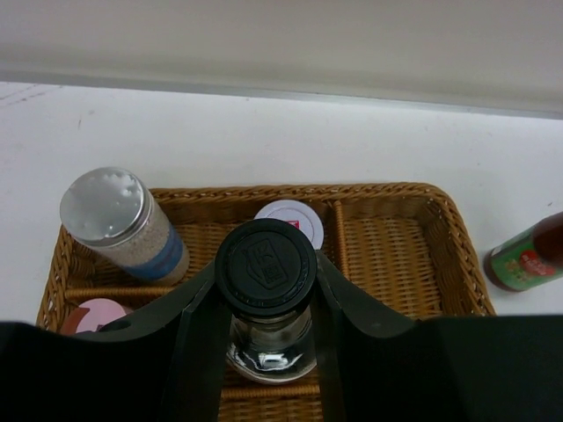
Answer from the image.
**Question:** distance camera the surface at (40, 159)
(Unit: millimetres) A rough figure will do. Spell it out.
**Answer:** four hundred thirty-eight millimetres

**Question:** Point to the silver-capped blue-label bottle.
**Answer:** (113, 221)

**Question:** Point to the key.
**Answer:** not visible

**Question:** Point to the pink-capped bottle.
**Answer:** (92, 315)

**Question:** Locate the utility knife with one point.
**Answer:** not found

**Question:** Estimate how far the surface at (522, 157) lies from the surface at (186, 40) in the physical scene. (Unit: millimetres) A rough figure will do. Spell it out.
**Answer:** four hundred seventy-one millimetres

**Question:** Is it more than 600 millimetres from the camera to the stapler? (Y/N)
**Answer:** not found

